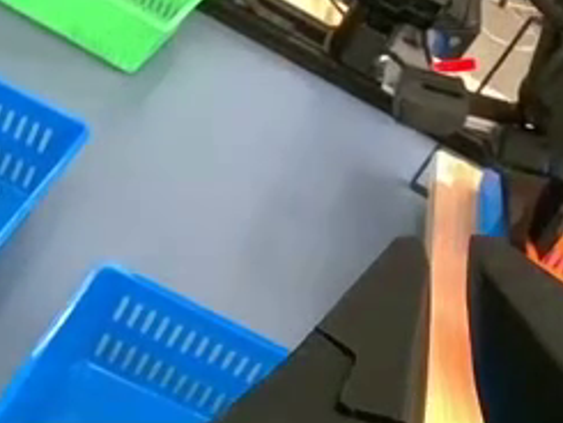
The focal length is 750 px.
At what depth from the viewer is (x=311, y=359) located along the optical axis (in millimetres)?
71

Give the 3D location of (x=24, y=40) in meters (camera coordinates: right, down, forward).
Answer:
(-0.178, -0.122, 0.548)

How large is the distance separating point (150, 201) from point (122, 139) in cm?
5.7

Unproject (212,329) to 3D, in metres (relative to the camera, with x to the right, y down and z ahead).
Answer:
(-0.031, 0.055, 0.366)

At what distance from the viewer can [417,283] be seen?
0.287 feet

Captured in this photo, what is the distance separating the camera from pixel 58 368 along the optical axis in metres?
0.352

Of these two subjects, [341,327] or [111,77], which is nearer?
[341,327]

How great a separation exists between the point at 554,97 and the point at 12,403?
0.846ft

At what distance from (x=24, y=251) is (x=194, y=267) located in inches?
3.73

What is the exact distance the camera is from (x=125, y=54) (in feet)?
1.820

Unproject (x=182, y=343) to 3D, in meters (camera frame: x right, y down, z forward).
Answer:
(-0.045, 0.062, 0.375)

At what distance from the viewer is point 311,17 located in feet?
2.417

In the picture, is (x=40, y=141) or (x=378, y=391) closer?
(x=378, y=391)

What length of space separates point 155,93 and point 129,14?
0.212ft

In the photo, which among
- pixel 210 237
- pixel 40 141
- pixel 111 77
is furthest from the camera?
pixel 111 77

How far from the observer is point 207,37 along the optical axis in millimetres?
659

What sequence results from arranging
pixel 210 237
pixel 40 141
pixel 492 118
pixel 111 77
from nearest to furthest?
pixel 492 118 → pixel 40 141 → pixel 210 237 → pixel 111 77

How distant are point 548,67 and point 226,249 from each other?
236mm

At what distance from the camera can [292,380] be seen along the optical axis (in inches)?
2.67

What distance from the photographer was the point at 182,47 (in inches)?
24.86

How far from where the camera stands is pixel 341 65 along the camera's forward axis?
697 mm

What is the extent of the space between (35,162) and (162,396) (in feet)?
0.484
